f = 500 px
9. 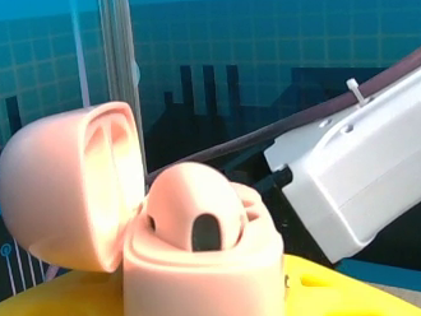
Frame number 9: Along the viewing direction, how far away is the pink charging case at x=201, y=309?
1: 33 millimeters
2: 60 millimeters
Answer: 2
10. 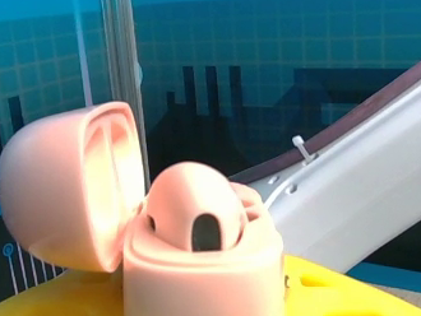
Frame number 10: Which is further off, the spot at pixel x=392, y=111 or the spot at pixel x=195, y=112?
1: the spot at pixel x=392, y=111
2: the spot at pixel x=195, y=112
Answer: 2
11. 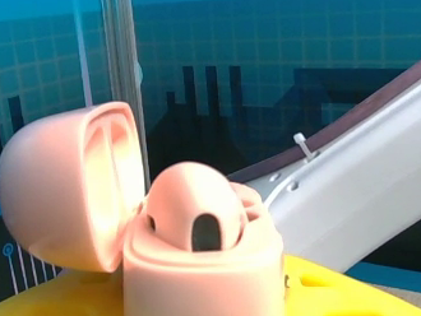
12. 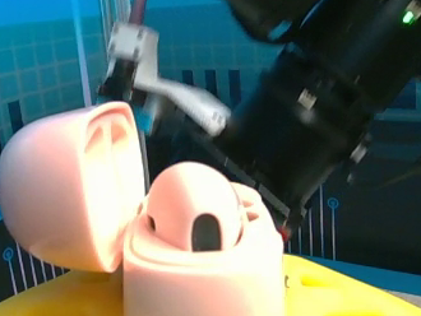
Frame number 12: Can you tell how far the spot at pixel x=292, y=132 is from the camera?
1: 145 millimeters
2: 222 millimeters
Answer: 2
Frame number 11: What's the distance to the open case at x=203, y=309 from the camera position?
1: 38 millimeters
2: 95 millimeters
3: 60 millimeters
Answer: 3
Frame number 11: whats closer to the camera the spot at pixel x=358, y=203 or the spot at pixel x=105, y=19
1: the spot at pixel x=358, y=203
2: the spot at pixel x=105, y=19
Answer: 1
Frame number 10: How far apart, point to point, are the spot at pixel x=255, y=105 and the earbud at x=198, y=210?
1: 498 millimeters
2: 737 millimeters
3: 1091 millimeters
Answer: 2
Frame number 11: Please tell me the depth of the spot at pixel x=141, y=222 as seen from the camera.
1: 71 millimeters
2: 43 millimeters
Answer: 1
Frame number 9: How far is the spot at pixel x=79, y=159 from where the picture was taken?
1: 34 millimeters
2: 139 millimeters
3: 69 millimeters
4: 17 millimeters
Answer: 3
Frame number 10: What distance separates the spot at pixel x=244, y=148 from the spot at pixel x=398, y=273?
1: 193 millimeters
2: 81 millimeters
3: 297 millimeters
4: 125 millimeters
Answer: 3
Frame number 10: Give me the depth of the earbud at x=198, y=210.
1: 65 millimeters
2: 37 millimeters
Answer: 1
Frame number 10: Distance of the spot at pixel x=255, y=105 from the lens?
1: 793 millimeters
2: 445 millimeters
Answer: 1
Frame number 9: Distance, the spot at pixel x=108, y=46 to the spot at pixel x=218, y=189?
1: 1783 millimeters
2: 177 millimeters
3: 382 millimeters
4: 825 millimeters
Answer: 4
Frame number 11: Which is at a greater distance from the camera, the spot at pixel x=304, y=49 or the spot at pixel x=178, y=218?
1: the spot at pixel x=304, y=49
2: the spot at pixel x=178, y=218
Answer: 1
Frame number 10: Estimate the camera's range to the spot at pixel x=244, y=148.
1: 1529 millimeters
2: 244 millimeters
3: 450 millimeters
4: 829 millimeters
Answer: 4
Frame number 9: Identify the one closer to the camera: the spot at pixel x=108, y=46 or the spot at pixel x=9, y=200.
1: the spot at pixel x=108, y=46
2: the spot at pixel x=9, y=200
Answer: 2
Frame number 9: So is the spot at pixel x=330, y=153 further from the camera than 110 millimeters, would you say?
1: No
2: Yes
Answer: 2
